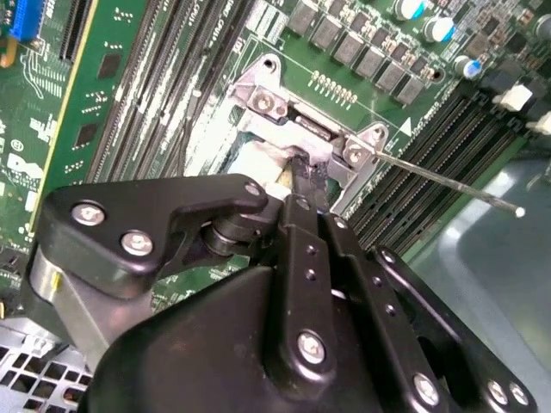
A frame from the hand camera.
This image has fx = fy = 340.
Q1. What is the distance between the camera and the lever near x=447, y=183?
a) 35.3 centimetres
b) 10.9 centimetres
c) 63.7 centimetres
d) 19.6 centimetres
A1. b

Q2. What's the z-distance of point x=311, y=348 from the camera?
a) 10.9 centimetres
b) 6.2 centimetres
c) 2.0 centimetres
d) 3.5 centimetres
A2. b

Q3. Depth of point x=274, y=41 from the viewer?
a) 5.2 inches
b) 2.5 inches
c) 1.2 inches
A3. a

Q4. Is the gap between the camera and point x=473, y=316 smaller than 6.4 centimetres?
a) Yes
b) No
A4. b

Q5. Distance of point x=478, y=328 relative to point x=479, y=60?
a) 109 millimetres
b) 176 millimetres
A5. a

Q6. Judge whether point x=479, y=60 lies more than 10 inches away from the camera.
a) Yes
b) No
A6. b

